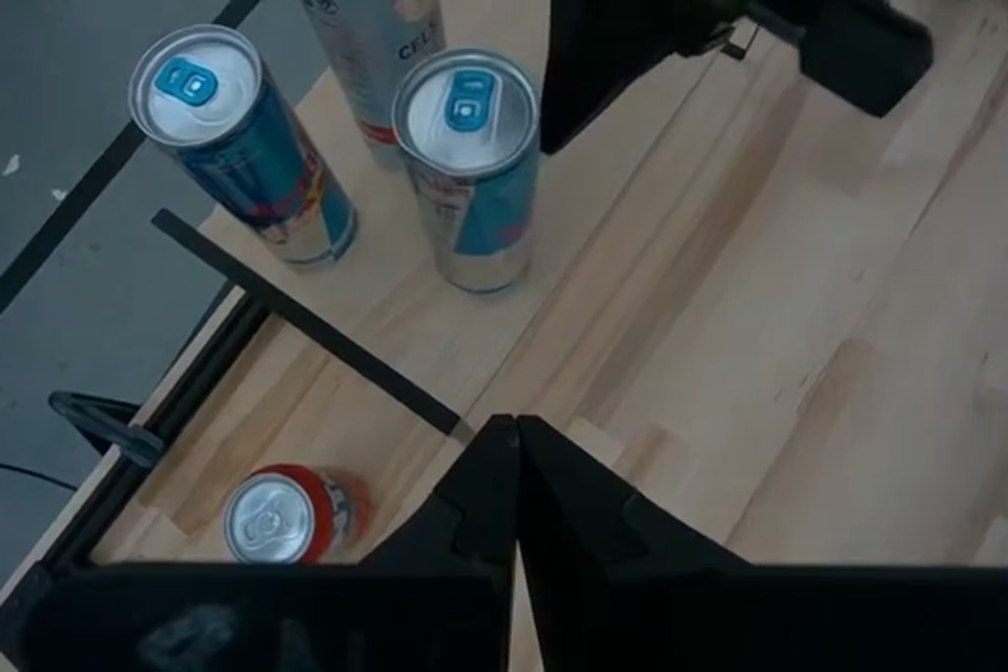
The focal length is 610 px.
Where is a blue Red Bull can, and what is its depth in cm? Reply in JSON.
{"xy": [210, 109], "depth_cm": 22.1}
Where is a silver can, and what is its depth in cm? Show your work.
Pixel: (467, 101)
Endpoints: (409, 170), (536, 170)
Size in the image = 536 - 409 = 127 px
Real size ≈ 4.6 cm
Depth = focal length * real size / size in the image = 610 * 4.6 / 127 = 22.1 cm
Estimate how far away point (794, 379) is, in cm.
45.0
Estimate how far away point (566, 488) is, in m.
0.076
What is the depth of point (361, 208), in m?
0.351
